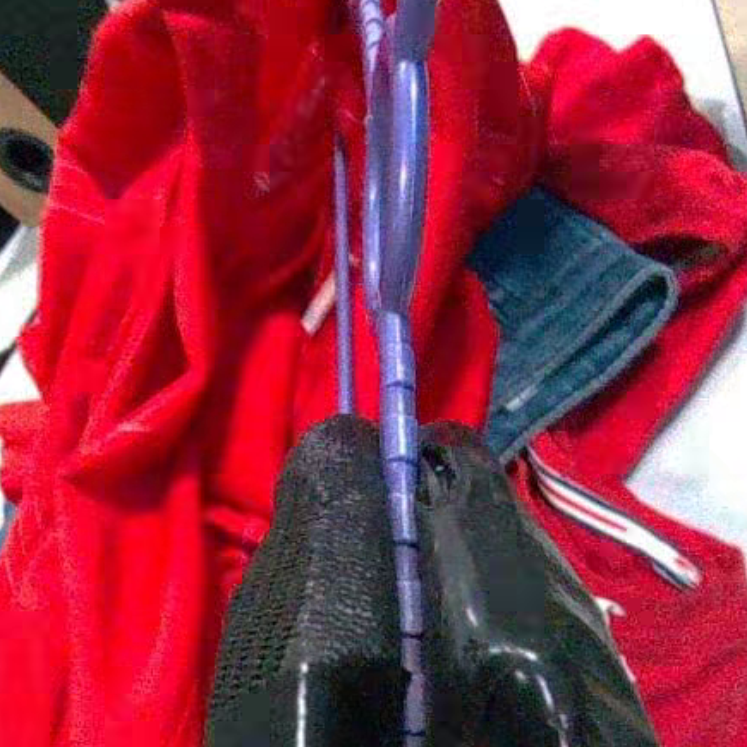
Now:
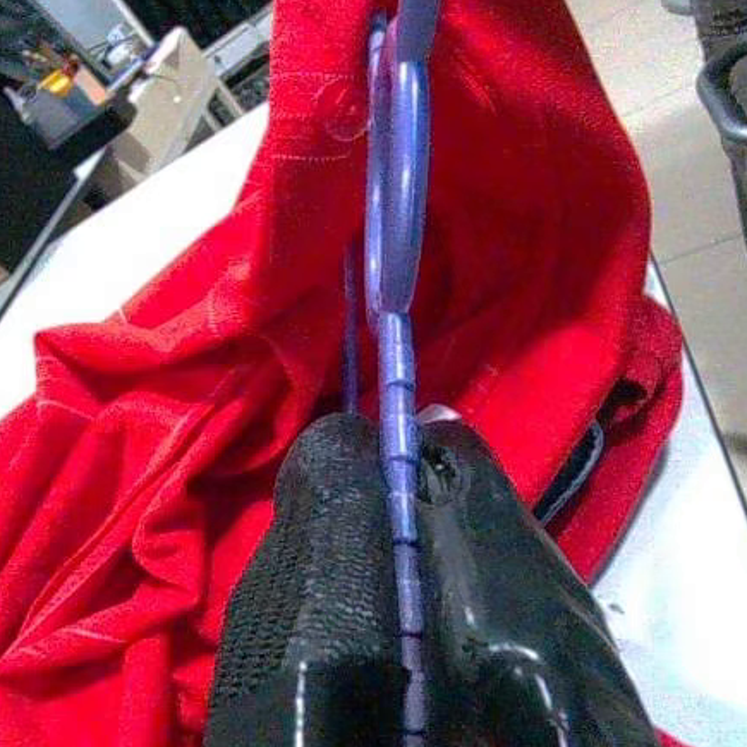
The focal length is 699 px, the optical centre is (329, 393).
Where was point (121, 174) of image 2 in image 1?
hidden
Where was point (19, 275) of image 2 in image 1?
hidden
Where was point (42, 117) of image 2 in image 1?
hidden
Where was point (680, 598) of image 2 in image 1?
[746, 449]
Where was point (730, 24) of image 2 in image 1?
out of view
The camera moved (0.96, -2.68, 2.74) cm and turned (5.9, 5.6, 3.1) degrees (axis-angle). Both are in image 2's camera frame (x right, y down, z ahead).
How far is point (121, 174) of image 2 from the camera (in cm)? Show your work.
In image 1: hidden, so can't triangulate
Depth ~ 120.8 cm
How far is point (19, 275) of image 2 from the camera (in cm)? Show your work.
In image 1: hidden, so can't triangulate
Depth ~ 94.2 cm
